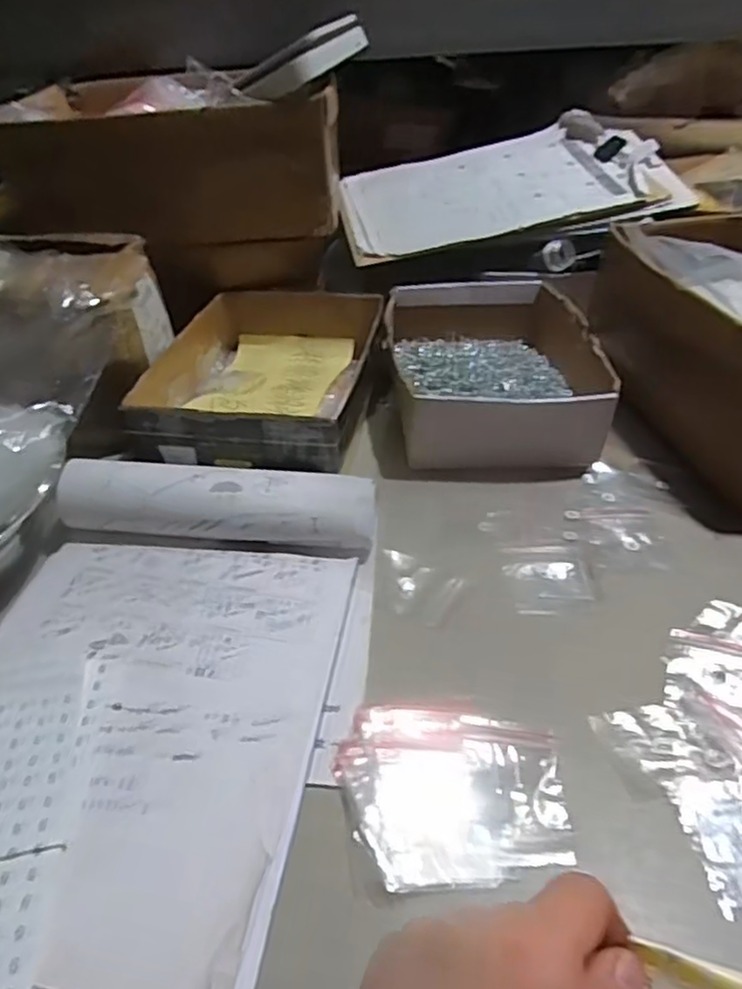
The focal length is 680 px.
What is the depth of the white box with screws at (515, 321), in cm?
63.7
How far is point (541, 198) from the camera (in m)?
0.767
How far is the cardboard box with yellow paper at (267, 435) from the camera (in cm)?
62.3
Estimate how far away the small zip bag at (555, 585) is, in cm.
45.0
